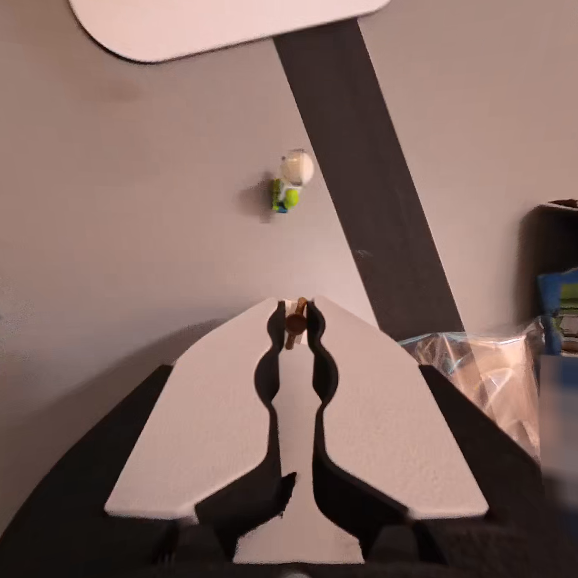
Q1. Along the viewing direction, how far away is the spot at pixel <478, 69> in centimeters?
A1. About 23 centimeters from the camera.

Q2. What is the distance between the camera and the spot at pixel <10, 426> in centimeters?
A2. It's 17 centimeters away.

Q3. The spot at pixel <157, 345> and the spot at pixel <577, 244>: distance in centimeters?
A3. Around 25 centimeters.

